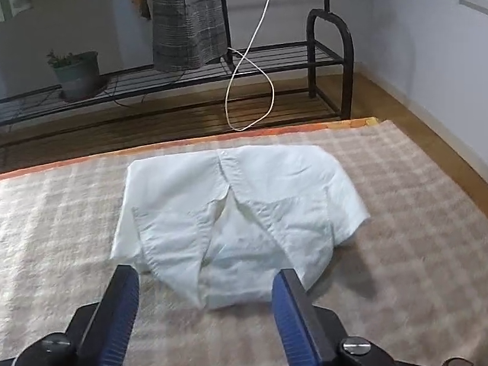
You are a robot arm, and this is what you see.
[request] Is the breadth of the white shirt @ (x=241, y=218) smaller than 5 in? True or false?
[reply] False.
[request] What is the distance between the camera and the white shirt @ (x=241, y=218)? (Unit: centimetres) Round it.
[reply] Around 41 cm.
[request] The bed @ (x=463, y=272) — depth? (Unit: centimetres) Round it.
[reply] Around 30 cm.
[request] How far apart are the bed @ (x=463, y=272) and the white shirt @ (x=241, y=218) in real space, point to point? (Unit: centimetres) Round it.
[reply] Around 26 cm.
